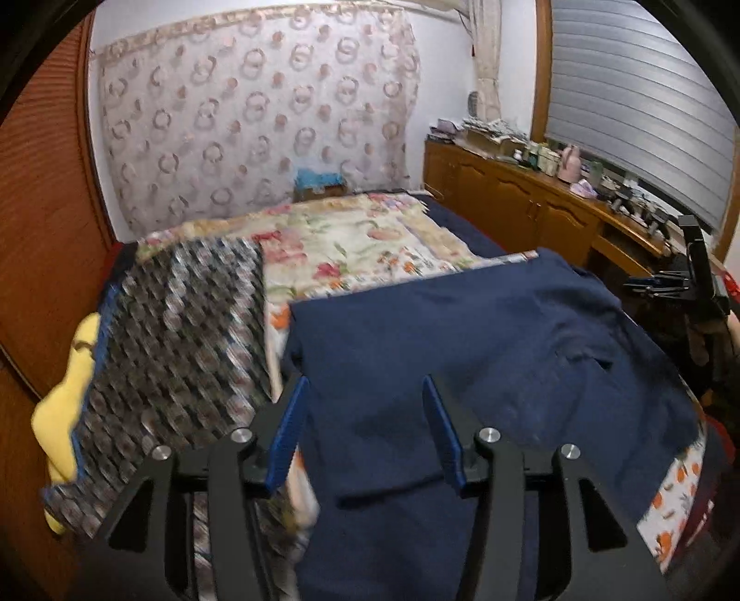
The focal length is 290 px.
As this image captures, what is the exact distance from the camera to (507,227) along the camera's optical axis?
1.49 m

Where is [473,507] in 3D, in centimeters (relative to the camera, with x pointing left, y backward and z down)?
(-7.5, -15.5, 14.2)

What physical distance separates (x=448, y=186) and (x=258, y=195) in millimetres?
1365

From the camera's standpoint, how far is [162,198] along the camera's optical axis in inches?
57.60

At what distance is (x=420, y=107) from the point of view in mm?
1746

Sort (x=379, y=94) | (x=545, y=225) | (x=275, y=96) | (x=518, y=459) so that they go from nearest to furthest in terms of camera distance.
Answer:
(x=518, y=459) < (x=545, y=225) < (x=275, y=96) < (x=379, y=94)

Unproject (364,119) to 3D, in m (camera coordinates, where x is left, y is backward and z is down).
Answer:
(0.018, -1.680, -1.314)

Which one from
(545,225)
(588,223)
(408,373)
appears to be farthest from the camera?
(545,225)

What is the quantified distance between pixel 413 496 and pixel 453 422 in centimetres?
13.0

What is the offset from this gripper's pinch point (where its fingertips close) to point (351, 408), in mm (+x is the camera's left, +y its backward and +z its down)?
(12, -75, 42)

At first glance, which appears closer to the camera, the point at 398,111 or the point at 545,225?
the point at 545,225

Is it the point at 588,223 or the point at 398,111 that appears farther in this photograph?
the point at 398,111

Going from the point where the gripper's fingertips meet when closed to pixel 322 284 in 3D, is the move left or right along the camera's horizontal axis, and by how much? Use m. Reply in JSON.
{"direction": "left", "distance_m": 0.128}

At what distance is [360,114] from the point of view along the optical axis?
1.65 metres

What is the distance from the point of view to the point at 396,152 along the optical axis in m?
1.90

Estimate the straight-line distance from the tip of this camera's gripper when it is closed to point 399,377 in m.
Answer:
0.12

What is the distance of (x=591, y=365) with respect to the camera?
9.58 inches

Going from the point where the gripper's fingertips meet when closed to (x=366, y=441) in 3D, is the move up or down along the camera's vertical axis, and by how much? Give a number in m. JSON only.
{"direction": "down", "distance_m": 0.062}

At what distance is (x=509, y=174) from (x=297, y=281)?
131.8 cm

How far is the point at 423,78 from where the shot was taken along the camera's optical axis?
1.60m

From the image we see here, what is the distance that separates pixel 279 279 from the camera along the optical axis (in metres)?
0.84

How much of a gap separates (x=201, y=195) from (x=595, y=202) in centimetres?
230.9

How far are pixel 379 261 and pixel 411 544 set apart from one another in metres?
0.83

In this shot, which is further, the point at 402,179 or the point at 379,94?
the point at 402,179

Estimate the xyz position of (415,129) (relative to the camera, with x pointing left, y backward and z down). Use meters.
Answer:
(-0.371, -1.863, -1.363)

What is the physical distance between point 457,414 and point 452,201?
6.866 feet

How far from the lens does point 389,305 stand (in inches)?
12.81
